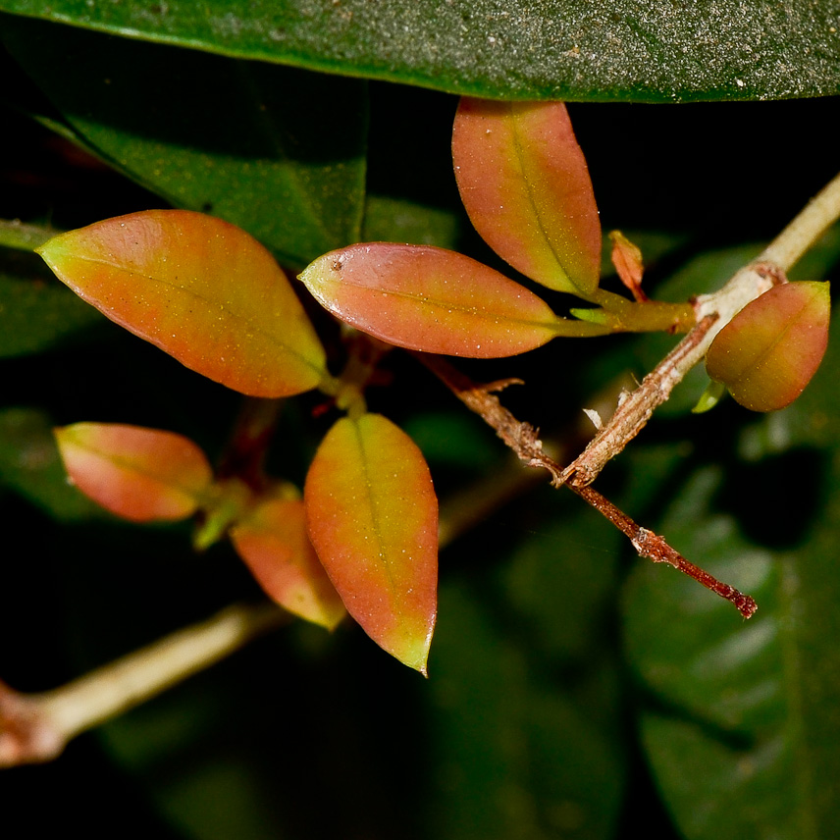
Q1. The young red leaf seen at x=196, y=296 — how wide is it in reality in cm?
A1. Maybe 1.5 cm.

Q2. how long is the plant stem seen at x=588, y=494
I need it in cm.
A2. Estimated 4.6 cm.

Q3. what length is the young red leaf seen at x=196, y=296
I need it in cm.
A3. Around 3.1 cm, longest side.

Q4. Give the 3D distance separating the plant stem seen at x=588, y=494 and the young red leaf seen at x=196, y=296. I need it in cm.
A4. approx 4.6 cm

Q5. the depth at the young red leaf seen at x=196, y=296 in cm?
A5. About 15.9 cm from the camera.

